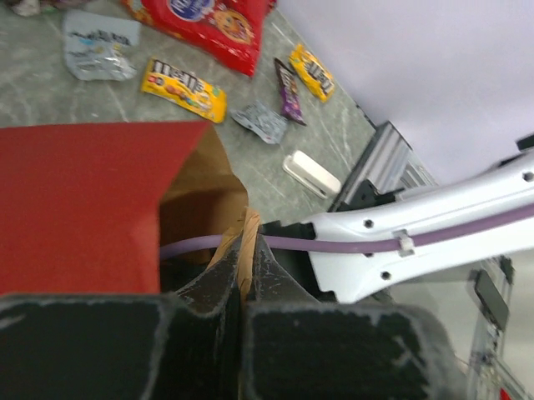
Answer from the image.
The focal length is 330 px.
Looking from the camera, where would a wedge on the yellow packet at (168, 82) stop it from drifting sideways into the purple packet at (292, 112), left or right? Right.
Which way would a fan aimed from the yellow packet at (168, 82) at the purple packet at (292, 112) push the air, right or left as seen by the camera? Right.
